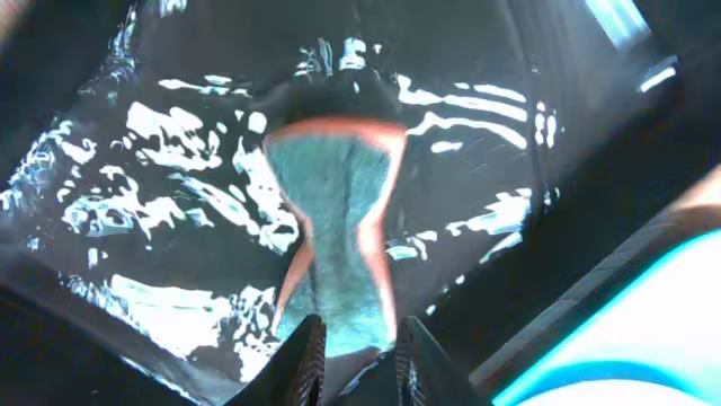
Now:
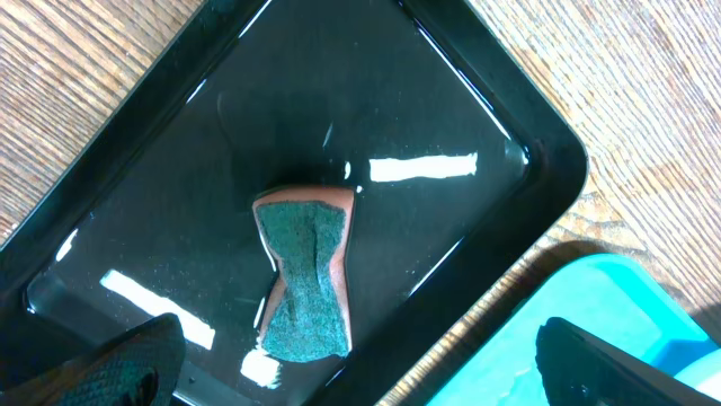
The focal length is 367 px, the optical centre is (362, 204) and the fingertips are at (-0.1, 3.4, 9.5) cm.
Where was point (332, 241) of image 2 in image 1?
[372, 195]
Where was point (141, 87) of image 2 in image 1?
out of view
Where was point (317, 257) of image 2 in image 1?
[348, 215]
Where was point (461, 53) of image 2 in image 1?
out of view
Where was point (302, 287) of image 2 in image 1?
[330, 258]
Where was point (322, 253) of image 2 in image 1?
[356, 210]
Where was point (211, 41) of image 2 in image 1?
out of view
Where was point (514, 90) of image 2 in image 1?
out of view
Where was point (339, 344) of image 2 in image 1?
[378, 333]
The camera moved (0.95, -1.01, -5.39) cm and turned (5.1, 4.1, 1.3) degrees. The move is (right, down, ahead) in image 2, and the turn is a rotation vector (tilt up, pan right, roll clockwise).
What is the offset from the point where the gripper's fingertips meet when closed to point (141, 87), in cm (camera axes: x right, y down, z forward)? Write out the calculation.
Same point in image 1: out of view, so can't triangulate
Depth by eye ≈ 14.7 cm
Right of the camera = (x − centre x) × depth ÷ focal length = (141 − 362) × 14.7 ÷ 367 = -8.9 cm
Down from the camera = (y − centre y) × depth ÷ focal length = (87 − 204) × 14.7 ÷ 367 = -4.7 cm
Offset = (right, down, depth) − fingertips = (-8.9, -4.7, 14.7) − (-0.1, 3.4, 9.5) = (-8.8, -8.1, 5.2) cm
If I closed now, would that point be between the fingertips? no
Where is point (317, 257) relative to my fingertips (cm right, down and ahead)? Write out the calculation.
Same point in image 1: (348, 215)
Lens distortion: small
Corrected for the turn = (348, 215) rotated by (-5.1, -4.1, -1.3) degrees = (322, 249)
Parallax in y = 249 − 257 = -8 px, too small to triangulate
Depth by eye ≈ 17.7 cm
Right of the camera = (x − centre x) × depth ÷ focal length = (317 − 362) × 17.7 ÷ 367 = -2.2 cm
Down from the camera = (y − centre y) × depth ÷ focal length = (257 − 204) × 17.7 ÷ 367 = 2.6 cm
Offset = (right, down, depth) − fingertips = (-2.2, 2.6, 17.7) − (-0.1, 3.4, 9.5) = (-2.1, -0.8, 8.2) cm
If I closed now, would that point be between the fingertips? no
